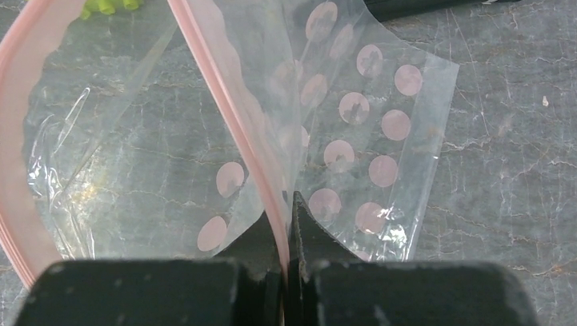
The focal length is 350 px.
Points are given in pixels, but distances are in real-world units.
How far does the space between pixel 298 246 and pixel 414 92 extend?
24.3 centimetres

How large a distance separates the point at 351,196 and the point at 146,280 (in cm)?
25.4

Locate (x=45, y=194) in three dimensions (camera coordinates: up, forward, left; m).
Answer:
(-0.021, 0.233, 0.164)

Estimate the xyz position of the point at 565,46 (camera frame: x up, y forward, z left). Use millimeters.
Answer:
(112, 325, -266)

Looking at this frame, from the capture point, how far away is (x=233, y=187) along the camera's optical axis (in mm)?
259

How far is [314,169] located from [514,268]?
207 millimetres

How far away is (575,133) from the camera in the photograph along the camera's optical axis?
0.33m

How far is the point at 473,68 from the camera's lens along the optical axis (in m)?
0.30

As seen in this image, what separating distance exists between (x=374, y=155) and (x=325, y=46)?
9.6 cm

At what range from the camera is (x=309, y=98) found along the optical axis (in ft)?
0.88

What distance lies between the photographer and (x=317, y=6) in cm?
26.6

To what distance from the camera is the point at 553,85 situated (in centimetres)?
32.2

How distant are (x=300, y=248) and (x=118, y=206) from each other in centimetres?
19.9

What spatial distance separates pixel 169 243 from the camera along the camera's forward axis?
24.9cm

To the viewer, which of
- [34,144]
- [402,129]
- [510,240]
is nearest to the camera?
[34,144]

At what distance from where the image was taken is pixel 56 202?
23.5 cm

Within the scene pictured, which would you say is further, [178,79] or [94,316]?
[178,79]

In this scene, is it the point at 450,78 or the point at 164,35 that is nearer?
the point at 164,35

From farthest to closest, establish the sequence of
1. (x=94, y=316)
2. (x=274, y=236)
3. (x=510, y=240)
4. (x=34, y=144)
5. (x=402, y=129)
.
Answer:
(x=510, y=240) → (x=402, y=129) → (x=34, y=144) → (x=274, y=236) → (x=94, y=316)

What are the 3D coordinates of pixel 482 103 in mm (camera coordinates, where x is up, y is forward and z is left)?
(53, 305, -173)

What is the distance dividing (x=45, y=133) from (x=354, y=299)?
0.27 metres

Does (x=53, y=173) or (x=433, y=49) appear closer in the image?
(x=53, y=173)

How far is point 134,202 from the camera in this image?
9.64 inches
